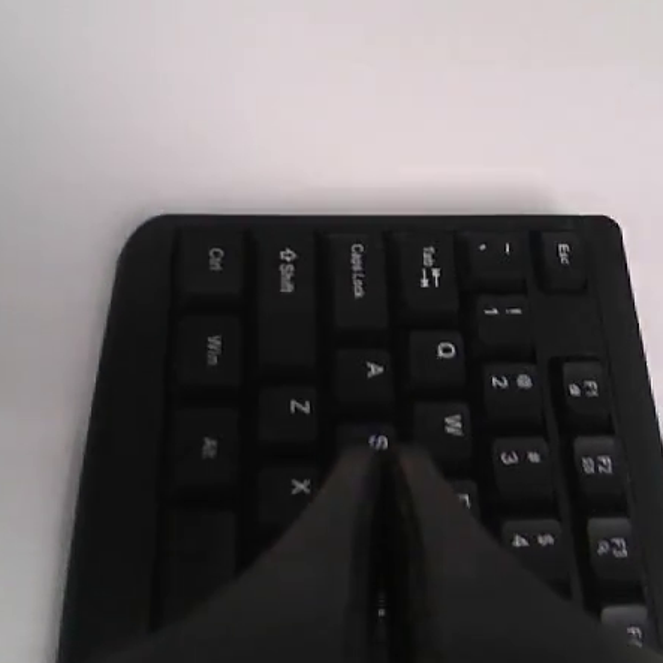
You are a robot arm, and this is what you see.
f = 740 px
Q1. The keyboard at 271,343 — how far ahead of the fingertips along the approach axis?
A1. 72 millimeters

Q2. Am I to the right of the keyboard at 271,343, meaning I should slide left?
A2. yep

